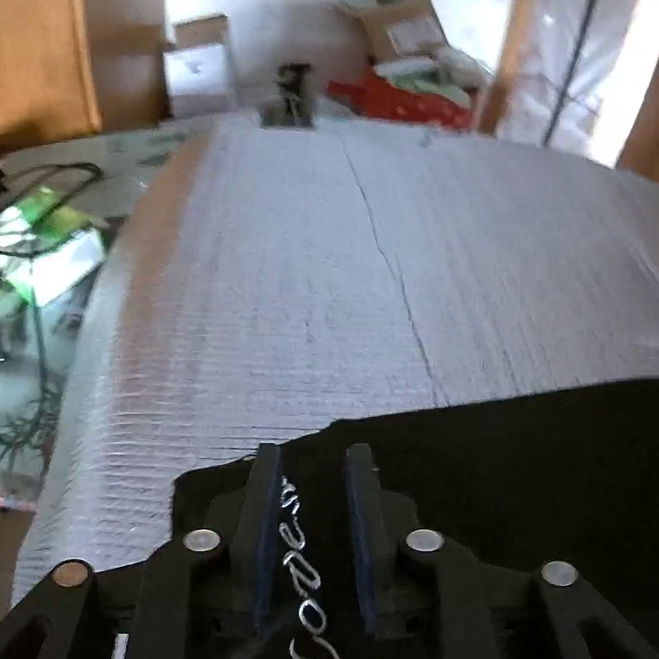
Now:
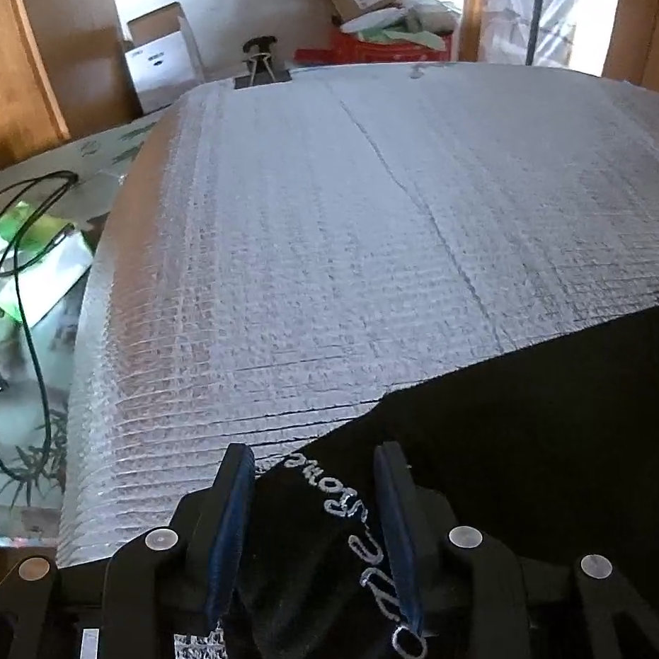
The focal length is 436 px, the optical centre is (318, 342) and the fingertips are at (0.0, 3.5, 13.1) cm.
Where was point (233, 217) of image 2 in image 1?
[236, 256]
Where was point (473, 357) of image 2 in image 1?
[410, 407]
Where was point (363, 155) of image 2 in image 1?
[359, 219]
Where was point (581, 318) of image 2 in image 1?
[516, 389]
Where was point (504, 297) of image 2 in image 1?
[449, 363]
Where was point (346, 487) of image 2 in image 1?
[288, 483]
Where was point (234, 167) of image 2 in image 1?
[246, 208]
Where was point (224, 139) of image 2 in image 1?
[241, 179]
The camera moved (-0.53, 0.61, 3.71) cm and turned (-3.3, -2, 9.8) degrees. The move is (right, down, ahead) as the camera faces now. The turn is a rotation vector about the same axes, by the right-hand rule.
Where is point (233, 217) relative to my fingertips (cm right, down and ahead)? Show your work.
Match in image 1: (236, 256)
Lens distortion: too large to triangulate
Depth by eye: about 20.1 cm
Right of the camera: about -4.1 cm
Down from the camera: about -6.0 cm
Offset = (right, down, depth) - fingertips = (-4.1, -6.0, 20.1) - (0.0, 3.5, 13.1) = (-4.1, -9.5, 7.0) cm
Between the fingers? no
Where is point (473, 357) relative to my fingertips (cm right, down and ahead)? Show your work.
Match in image 1: (410, 407)
Lens distortion: too large to triangulate
Depth by eye: about 14.8 cm
Right of the camera: about 5.5 cm
Down from the camera: about 0.6 cm
Offset = (right, down, depth) - fingertips = (5.5, 0.6, 14.8) - (0.0, 3.5, 13.1) = (5.5, -2.9, 1.7) cm
Between the fingers? no
